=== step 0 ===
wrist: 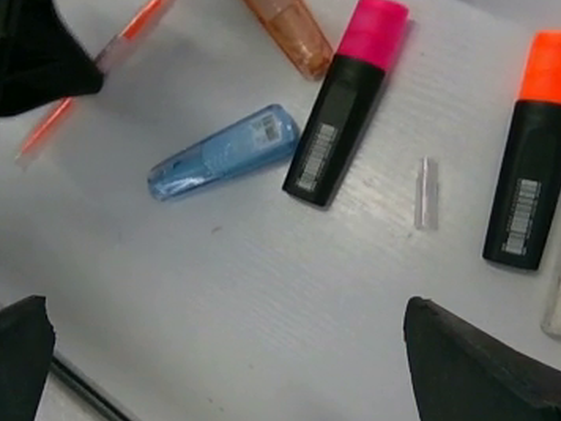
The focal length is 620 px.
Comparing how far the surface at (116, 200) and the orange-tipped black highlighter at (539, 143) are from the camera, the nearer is the orange-tipped black highlighter at (539, 143).
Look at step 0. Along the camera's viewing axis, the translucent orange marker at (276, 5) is 0.323 m out.
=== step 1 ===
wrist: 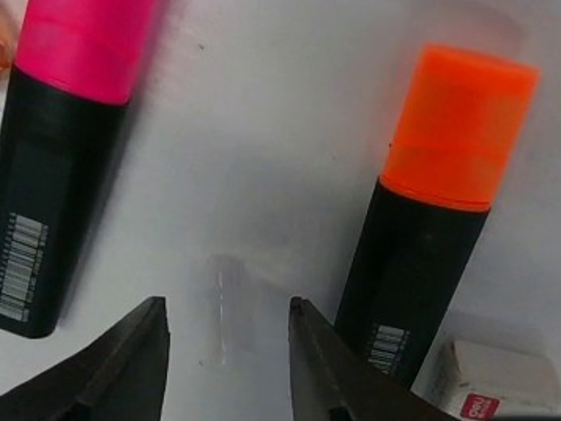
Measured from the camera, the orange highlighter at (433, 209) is 0.143 m away.
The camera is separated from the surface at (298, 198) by 0.159 m.
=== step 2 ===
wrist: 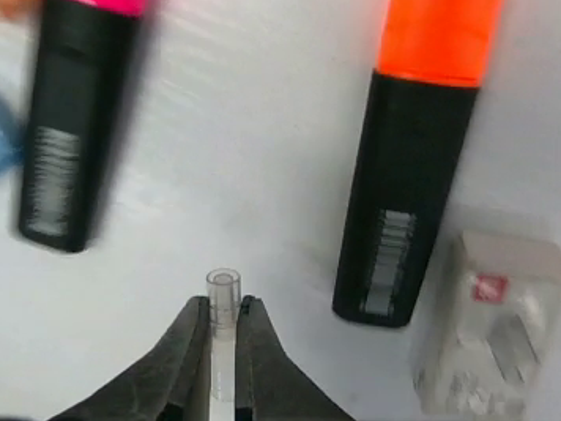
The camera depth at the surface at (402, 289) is 0.177 m.
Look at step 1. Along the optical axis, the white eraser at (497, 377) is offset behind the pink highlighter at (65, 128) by 0.024 m.
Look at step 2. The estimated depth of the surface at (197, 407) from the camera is 0.091 m.
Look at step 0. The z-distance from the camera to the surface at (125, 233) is 0.342 m.
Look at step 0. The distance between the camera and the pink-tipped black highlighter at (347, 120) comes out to 0.301 m.
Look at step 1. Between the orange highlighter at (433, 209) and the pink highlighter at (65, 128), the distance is 0.086 m.
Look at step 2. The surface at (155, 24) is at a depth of 0.168 m.
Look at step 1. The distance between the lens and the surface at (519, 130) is 0.151 m.
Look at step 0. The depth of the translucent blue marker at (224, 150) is 0.318 m.
